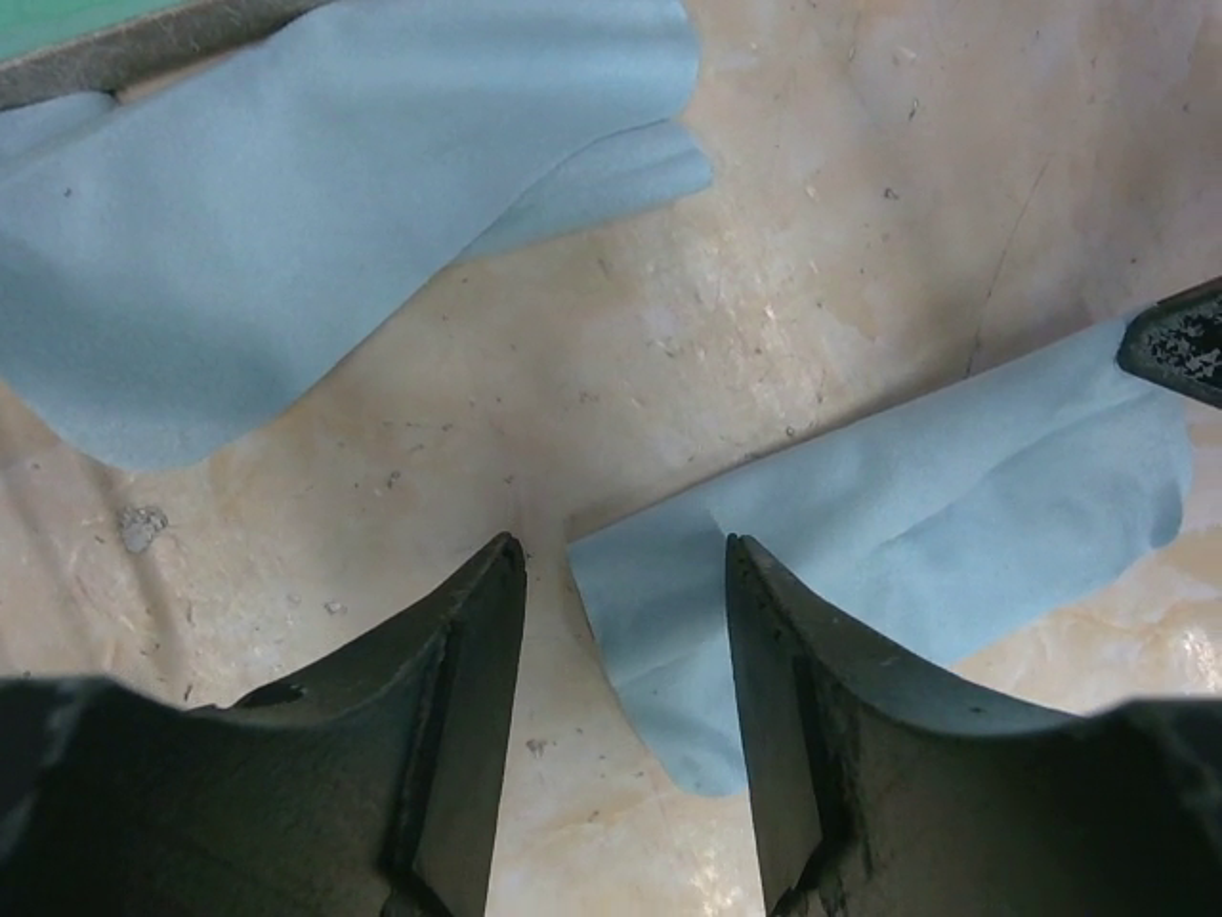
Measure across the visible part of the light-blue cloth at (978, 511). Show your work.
Physical size ~ 14.7 cm
Edges: (616, 686), (1182, 414)
Size in pixels = sqrt((1182 - 616)**2 + (686 - 414)**2) = 628 px
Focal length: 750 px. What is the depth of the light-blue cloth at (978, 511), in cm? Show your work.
Depth = focal length * physical size / size in pixels = 750 * 14.7 / 628 = 17.6 cm
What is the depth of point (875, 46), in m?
0.151
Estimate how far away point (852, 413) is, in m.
0.161
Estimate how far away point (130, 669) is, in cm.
14.4
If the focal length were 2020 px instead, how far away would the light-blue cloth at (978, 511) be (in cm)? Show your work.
Depth = focal length * physical size / size in pixels = 2020 * 14.7 / 628 = 47.3 cm
